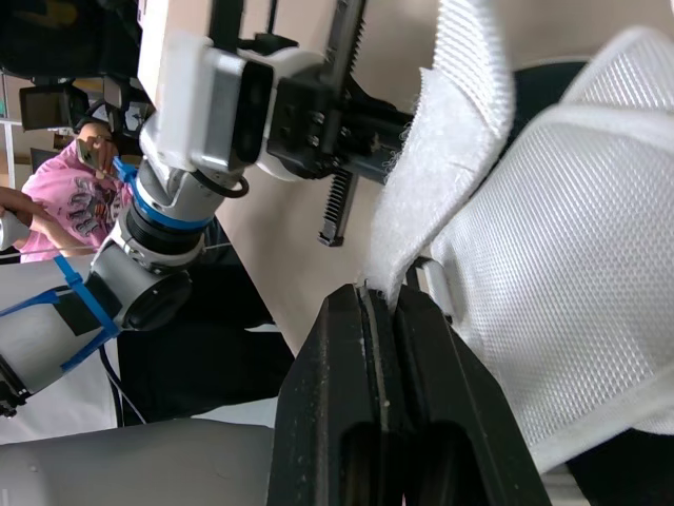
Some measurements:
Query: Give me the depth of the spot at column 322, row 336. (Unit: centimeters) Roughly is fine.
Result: 7 cm
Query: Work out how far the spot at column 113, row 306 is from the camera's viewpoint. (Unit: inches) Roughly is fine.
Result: 13 in
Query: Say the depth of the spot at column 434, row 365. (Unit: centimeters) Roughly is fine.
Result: 6 cm
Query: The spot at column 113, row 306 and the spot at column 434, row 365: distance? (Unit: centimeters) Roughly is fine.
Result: 33 cm
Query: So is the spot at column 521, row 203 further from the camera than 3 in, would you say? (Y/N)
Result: Y
